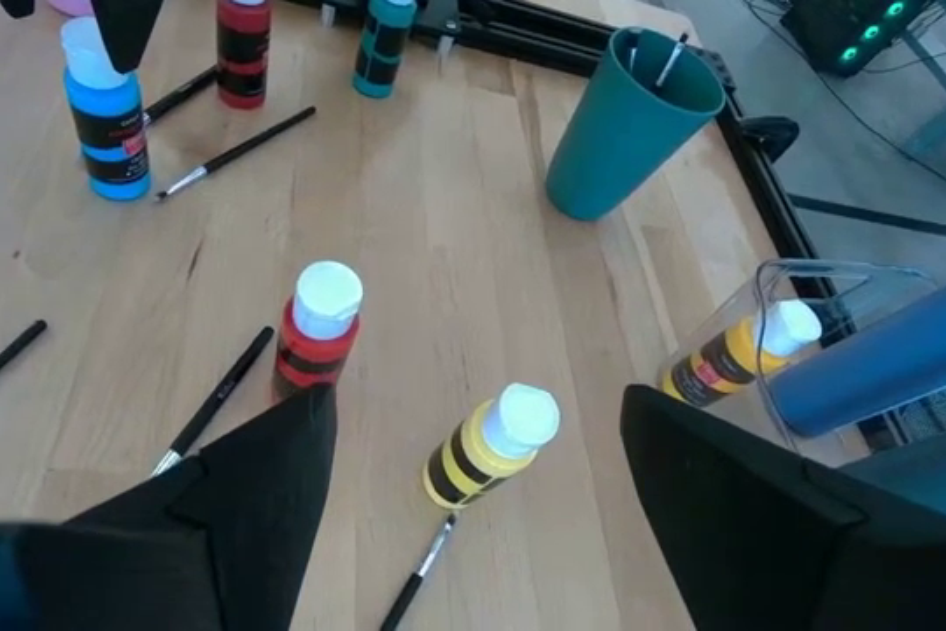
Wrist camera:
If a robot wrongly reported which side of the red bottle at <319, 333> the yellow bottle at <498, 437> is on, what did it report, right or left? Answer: left
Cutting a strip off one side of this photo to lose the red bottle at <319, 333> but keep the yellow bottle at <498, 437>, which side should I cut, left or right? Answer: left
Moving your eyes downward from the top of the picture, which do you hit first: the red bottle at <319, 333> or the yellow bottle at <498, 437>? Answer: the red bottle
